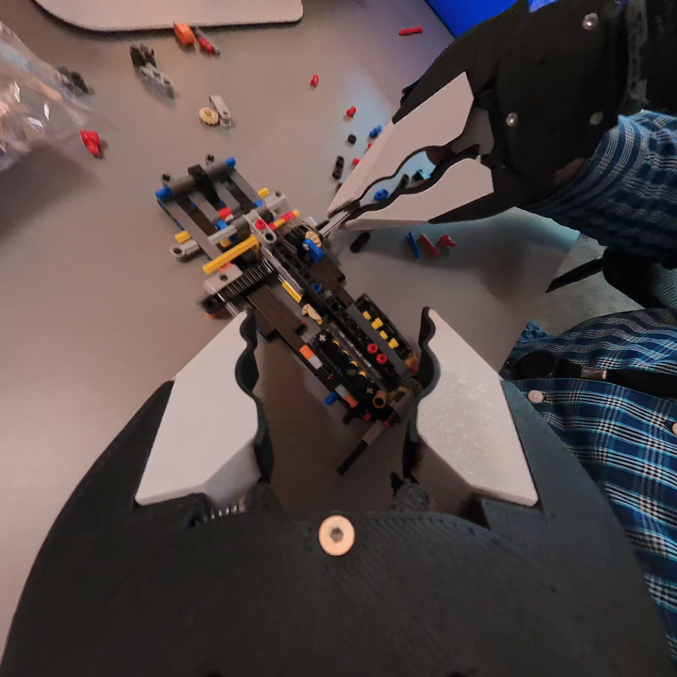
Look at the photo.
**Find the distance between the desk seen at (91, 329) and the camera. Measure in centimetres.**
about 14.9 centimetres

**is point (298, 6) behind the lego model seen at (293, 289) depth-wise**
yes

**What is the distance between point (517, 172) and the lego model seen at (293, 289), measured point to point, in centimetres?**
about 14.9 centimetres

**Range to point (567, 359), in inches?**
about 9.4 inches

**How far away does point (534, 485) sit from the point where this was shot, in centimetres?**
about 6.0 centimetres

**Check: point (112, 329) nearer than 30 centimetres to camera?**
yes

